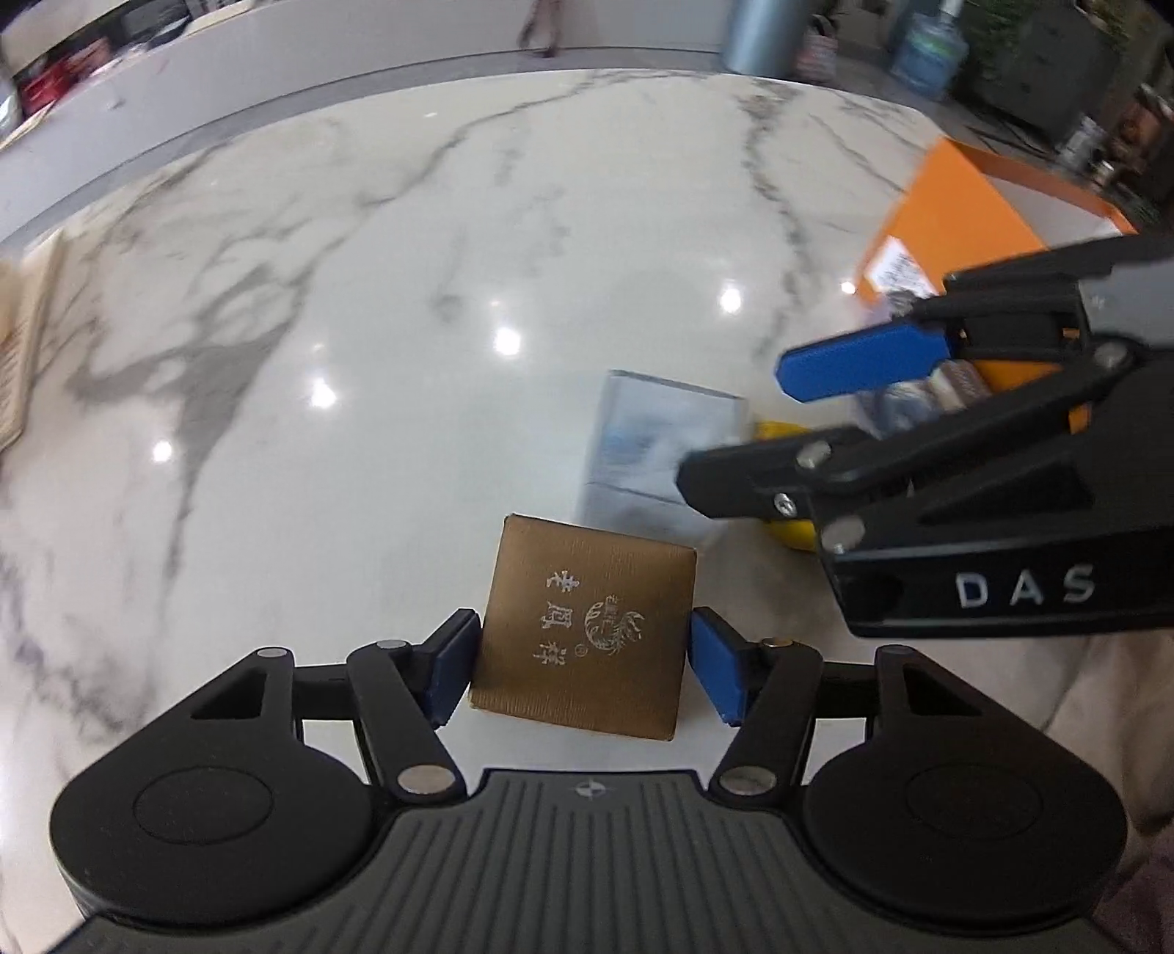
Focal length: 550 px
Do you know how wide the brown box @ <585, 627> is?
Maybe 5.3 cm.

depth of the brown box @ <585, 627>
Close to 14.0 cm.

